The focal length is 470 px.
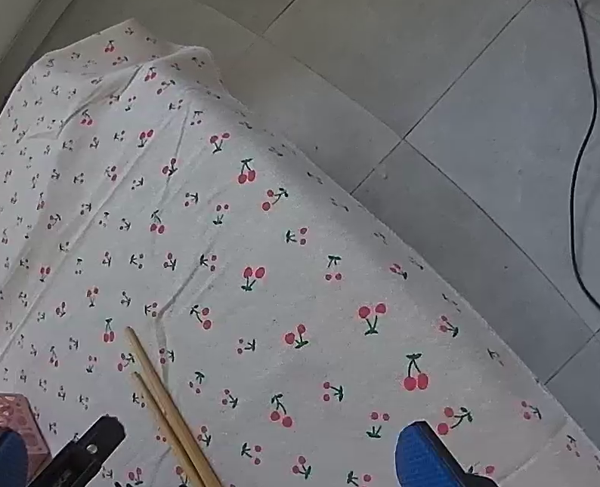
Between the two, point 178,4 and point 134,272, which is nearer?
point 134,272

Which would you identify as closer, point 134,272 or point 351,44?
point 134,272

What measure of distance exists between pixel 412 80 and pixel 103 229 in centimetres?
39.6

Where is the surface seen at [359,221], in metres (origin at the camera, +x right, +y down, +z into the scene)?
(0.033, -0.013, 0.260)

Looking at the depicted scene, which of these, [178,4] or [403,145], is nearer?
[403,145]

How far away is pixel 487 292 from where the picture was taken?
44.2cm

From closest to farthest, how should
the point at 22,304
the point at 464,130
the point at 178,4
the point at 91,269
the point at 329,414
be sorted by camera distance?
the point at 329,414 < the point at 91,269 < the point at 22,304 < the point at 464,130 < the point at 178,4

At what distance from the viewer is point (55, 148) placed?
37.9cm

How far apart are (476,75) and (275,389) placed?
0.436m

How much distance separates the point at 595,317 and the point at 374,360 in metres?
0.303

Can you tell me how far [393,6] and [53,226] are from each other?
0.502 m

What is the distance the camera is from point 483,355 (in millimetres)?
202

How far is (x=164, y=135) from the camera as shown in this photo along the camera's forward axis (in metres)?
0.324

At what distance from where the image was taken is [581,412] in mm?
367

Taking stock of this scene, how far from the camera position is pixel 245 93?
0.648 meters

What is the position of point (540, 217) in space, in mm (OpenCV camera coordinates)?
(247, -33, 430)

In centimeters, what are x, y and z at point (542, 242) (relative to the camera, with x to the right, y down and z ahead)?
(24.5, -0.8, 42.4)

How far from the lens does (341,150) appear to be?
0.555 metres

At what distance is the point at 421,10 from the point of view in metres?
0.544

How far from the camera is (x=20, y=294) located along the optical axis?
37.4 centimetres

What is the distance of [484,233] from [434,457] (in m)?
0.401

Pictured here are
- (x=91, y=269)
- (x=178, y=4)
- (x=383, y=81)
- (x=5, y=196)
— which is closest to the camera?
(x=91, y=269)

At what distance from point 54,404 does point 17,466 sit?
28.3 cm
